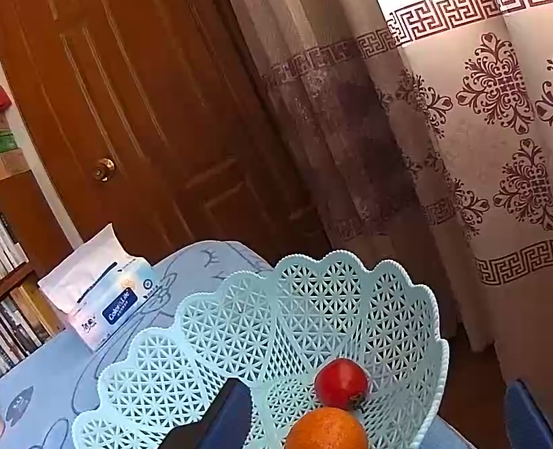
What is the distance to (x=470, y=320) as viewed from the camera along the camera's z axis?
3.020 ft

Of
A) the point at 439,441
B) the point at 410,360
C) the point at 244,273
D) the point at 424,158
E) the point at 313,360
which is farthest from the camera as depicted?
the point at 424,158

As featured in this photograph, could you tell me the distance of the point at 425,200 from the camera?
0.878 metres

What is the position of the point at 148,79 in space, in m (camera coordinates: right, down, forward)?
(-0.426, -0.463, 1.245)

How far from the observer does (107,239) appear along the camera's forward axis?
520mm

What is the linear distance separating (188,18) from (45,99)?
0.538 metres

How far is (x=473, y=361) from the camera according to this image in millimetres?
945

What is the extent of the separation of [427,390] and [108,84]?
1.355m

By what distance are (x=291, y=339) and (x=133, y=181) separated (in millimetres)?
1176

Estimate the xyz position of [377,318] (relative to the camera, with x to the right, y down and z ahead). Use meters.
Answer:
(0.057, 0.054, 0.230)

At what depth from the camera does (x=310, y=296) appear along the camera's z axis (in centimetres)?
27.4

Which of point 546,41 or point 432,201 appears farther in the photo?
point 432,201

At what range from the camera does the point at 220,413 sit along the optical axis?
0.319 ft

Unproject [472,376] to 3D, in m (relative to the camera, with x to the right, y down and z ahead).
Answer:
(0.481, 0.379, 0.909)

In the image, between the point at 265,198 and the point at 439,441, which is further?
the point at 265,198

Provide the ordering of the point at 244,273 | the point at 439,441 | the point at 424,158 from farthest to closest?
the point at 424,158 > the point at 244,273 > the point at 439,441

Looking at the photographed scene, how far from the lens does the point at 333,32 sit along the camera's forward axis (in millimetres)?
825

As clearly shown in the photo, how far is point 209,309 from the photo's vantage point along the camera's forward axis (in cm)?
29.4

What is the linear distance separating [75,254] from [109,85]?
0.936 m

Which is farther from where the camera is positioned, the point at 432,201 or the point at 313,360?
the point at 432,201

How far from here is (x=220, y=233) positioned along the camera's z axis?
138.8 cm

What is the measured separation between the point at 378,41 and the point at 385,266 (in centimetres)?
68.8

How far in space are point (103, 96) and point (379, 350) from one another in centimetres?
129.8
